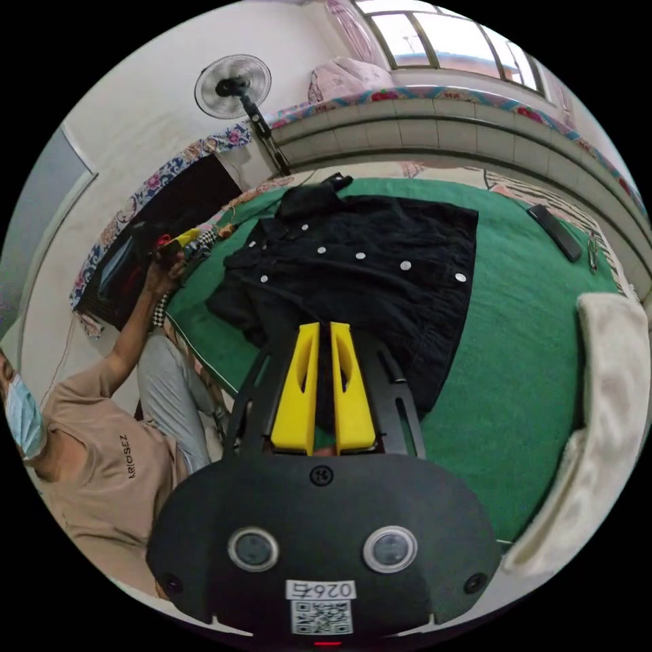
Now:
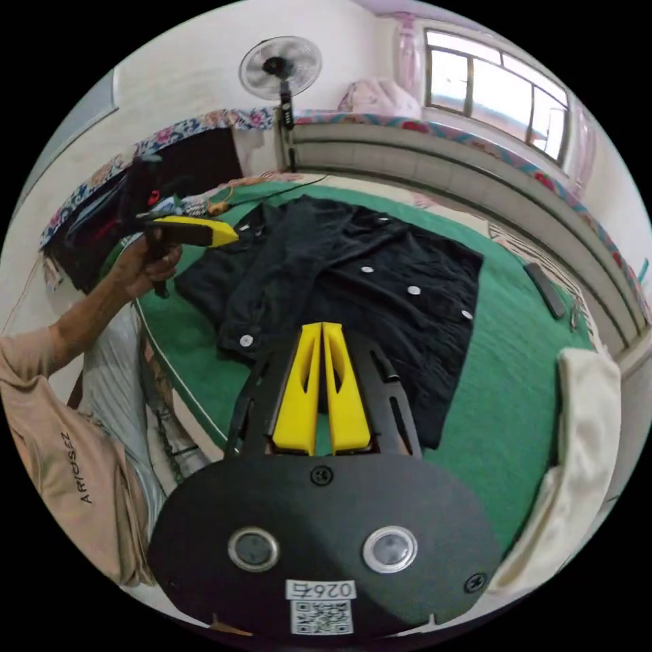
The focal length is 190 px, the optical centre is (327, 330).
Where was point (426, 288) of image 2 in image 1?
[418, 260]
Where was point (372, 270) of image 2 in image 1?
[365, 255]
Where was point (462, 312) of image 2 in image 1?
[456, 276]
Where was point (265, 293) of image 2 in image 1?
[278, 299]
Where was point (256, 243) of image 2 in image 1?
[264, 256]
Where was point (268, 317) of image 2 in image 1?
[283, 318]
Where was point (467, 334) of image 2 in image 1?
[463, 297]
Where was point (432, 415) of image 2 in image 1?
[427, 380]
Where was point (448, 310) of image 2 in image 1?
[441, 277]
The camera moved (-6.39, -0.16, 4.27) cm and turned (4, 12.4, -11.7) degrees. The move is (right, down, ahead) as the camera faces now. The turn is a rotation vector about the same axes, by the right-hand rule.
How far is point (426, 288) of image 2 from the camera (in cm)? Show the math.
In image 1: (418, 260)
Lens distortion: too large to triangulate
Depth by eye ~ 31.6 cm
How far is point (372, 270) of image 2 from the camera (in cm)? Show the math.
In image 1: (365, 255)
Lens distortion: small
With the camera's turn undone = (365, 255) rotated by (-4, -12.4, 11.7) degrees = (336, 276)
Shift in x = 336 - 372 = -36 px
Pixels from centre = 336 - 327 = 9 px
Depth = (focal length * move right - pixels from centre * move ahead) / shift = (190 * (-6.39) - 9 * 4.27) / (-36) = (-1214.1 - 38.43) / (-36) = -1252.53 / (-36) = 34.8 cm
